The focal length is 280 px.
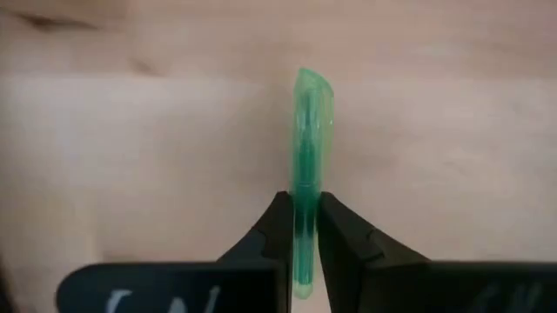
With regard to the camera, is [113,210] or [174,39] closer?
[174,39]

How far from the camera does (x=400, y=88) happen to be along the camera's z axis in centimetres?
11.2

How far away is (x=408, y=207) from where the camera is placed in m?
0.129

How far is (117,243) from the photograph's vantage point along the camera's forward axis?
0.128 m

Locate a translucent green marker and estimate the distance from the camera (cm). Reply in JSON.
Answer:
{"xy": [310, 156], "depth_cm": 9.0}

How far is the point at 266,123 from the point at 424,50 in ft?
0.220

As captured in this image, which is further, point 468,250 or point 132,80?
point 468,250

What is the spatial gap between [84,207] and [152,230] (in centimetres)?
3.0

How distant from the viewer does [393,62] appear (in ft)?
0.357

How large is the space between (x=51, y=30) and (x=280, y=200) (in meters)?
0.101

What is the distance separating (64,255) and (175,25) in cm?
11.4

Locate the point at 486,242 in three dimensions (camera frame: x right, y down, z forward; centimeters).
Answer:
(10.1, 4.1, 13.7)

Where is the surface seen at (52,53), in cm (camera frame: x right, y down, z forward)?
(-8.3, -3.8, 10.1)

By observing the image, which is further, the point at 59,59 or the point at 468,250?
the point at 468,250

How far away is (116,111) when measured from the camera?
0.109 meters

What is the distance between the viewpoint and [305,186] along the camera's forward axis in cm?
9.2

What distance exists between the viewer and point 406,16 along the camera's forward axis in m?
0.104

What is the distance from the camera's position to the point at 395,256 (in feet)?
0.196
